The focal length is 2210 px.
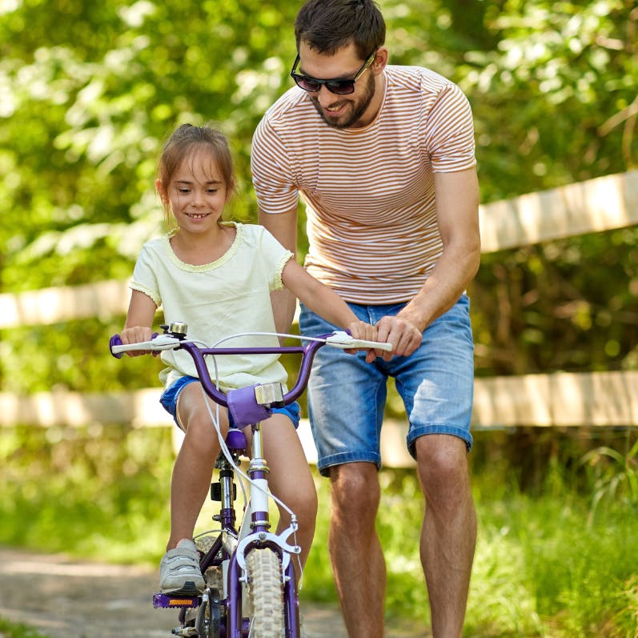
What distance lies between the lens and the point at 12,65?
47.9 feet

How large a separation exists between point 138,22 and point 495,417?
4.25 meters

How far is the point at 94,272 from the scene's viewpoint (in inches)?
649

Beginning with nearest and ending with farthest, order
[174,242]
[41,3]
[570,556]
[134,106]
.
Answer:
[174,242], [570,556], [134,106], [41,3]

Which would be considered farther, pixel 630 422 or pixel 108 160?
pixel 108 160

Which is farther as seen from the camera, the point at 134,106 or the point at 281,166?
the point at 134,106

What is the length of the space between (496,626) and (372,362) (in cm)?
192

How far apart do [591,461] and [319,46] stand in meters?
3.19

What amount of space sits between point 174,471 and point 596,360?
20.9 feet

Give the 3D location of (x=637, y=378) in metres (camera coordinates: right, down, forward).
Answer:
(1.15, 0.21, 7.99)

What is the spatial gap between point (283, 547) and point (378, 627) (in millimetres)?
1417

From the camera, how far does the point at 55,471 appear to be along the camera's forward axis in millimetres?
18109

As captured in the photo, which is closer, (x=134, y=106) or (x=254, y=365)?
(x=254, y=365)

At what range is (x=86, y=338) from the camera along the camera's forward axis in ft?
55.8

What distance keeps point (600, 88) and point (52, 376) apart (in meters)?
8.38

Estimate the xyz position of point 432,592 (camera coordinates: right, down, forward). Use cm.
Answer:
(33, 78, 632)

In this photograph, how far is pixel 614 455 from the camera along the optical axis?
8469 mm

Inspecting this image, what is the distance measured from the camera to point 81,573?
39.3 feet

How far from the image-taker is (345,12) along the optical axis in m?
6.33

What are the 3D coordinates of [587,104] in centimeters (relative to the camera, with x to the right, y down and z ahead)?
(122, -97, 1002)

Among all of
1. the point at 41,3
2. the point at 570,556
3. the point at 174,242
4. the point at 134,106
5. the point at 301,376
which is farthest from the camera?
the point at 41,3

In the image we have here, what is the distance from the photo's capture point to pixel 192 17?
13648mm

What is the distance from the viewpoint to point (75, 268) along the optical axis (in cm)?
1664
